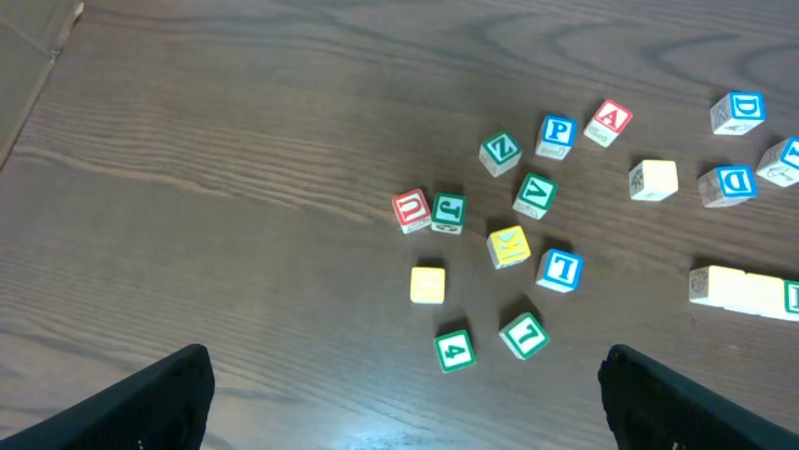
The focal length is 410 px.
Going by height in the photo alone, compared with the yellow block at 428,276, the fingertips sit lower.
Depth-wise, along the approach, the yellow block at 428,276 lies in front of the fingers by 24.3 cm.
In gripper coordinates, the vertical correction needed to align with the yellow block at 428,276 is 13.4 cm down.
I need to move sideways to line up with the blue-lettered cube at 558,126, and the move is 15.5 cm right.
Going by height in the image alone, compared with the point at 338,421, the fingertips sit higher.
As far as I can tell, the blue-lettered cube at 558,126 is 40.0 cm from the camera.
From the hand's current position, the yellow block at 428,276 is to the right.
